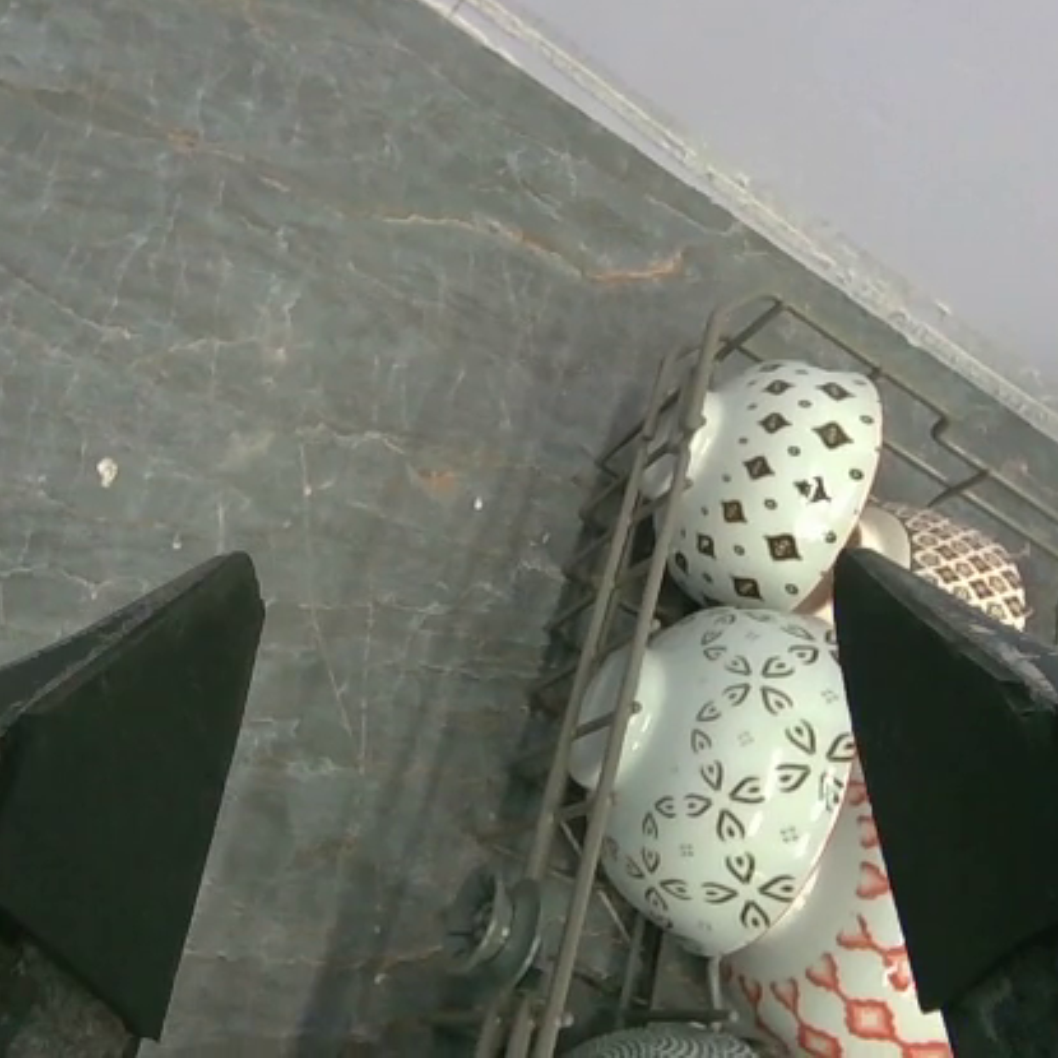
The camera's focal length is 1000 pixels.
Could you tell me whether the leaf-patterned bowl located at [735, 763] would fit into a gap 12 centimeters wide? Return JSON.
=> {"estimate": true}
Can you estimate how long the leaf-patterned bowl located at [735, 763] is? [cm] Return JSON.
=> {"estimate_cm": 10.5}
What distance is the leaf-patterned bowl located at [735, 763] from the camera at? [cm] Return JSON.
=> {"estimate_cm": 28.6}
